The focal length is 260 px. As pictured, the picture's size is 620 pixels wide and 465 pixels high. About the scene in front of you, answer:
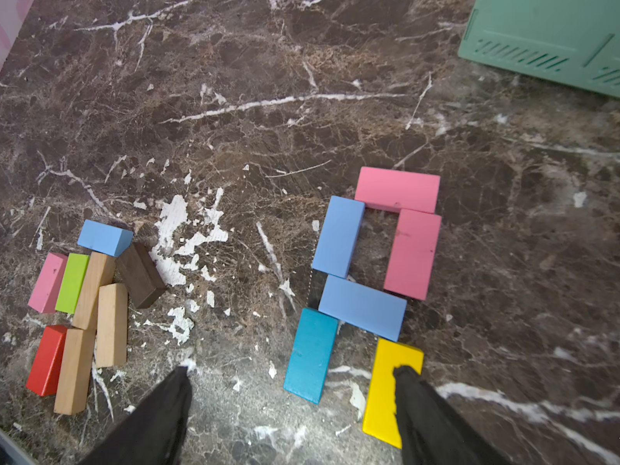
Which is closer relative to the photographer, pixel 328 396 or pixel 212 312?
pixel 328 396

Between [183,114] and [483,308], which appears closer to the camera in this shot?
[483,308]

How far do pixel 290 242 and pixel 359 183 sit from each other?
0.256 feet

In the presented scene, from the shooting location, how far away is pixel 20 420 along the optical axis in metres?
0.26

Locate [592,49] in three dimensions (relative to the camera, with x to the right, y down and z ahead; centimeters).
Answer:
(18.8, -11.4, 19.0)

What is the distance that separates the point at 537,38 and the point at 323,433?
31.4cm

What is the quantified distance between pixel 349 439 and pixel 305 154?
0.23 meters

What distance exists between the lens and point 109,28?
0.37 meters

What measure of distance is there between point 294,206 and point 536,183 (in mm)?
188

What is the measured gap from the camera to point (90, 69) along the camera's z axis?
1.190ft

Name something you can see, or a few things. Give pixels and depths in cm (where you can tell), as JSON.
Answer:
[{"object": "teal block", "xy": [311, 355], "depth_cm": 20.3}, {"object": "pink top bar", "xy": [397, 189], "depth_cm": 21.4}, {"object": "yellow block", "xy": [388, 390]}]

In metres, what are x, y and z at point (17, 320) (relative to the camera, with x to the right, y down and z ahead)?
(-0.363, 0.102, 0.295)

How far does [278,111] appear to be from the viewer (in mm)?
273

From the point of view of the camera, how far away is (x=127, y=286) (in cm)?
25.2

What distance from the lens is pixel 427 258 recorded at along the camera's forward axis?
0.653ft

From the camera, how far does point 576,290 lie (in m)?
0.19

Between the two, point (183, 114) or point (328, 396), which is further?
point (183, 114)

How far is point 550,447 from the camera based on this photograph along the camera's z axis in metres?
0.18
